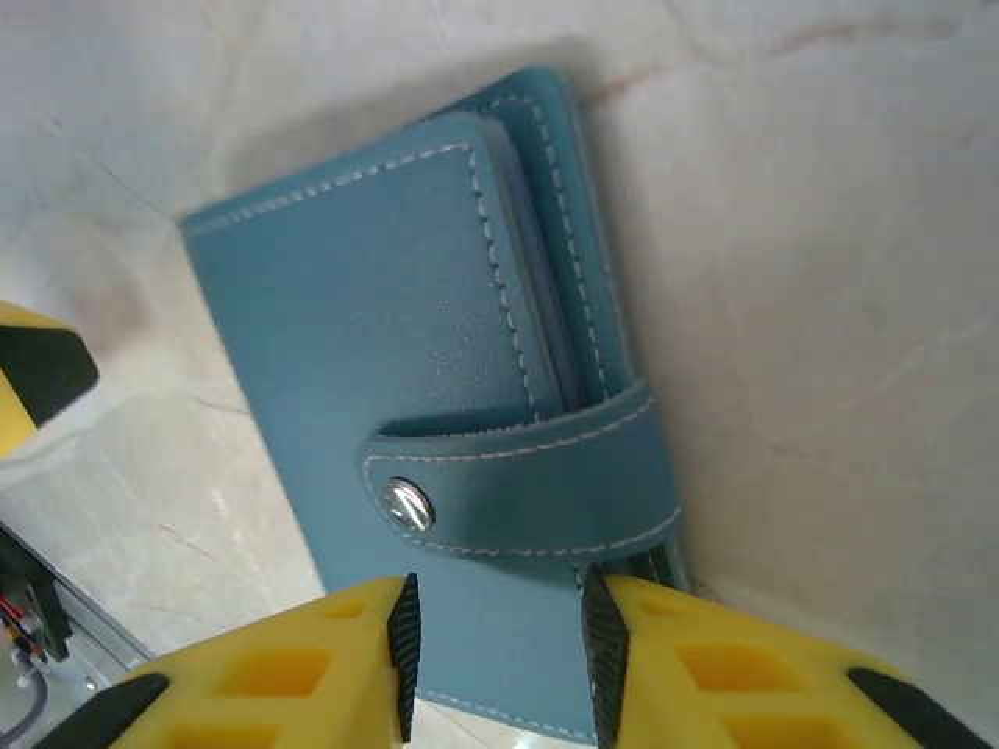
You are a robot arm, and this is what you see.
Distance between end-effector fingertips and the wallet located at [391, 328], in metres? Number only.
0.05
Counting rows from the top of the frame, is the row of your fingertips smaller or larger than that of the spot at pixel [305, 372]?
larger
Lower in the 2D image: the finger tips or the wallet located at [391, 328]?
the finger tips
